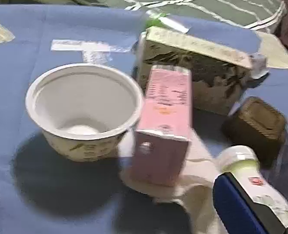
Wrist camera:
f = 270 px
Estimate the camera's range to the white paper bowl @ (83, 110).
Options: 25.7 cm | 15.6 cm | 9.4 cm
25.7 cm
Find the distance between the dark small tub @ (256, 127) and the camera.
Options: 12.4 cm | 26.7 cm
26.7 cm
the depth at the pink carton @ (165, 123)?
Options: 19.2 cm | 41.6 cm | 90.1 cm | 8.9 cm
19.2 cm
Now determine: the patterned box @ (200, 71) or the crumpled white tissue @ (195, 196), which is farther from the camera?
Options: the patterned box | the crumpled white tissue
the patterned box
Please give distance of the white paper bowl @ (83, 110) from the pink carton @ (165, 123).
Options: 9.9 cm | 21.9 cm | 6.7 cm | 14.7 cm
9.9 cm
How far does the spot at pixel (151, 155) lie from the point of view of this shot?
Options: 7.5 cm | 4.7 cm | 11.9 cm | 18.9 cm
18.9 cm
How much distance separates the camera from the spot at pixel (13, 180)?
Options: 19.6 cm | 30.9 cm | 12.5 cm
19.6 cm
